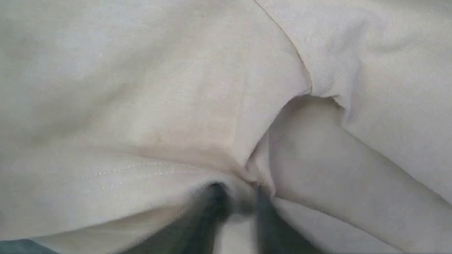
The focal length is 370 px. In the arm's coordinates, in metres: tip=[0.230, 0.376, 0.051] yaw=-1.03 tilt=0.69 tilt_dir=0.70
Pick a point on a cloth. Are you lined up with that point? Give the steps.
Cloth: pixel (126, 63)
Spot straight below the gripper: (244, 177)
Error right in the picture ≈ -0.058 m
Error up in the picture ≈ 0.053 m
Picture right, in the arm's axes = (cos(yaw), sin(yaw)) = (cos(-1.03), sin(-1.03)) = (0.515, -0.857)
Picture up, in the arm's axes = (-sin(yaw), cos(yaw)) = (0.857, 0.515)
Move = error right × picture right + error up × picture up = -0.058 × (0.515, -0.857) + 0.053 × (0.857, 0.515) = (0.016, 0.077) m
Goal = tip + move = (0.230, 0.376) + (0.016, 0.077) = (0.246, 0.453) m
Distance to move = √(0.016² + 0.077²) = 0.079 m
Lined up (within 0.02 m)? 0.079 ≥ 0.02, so no
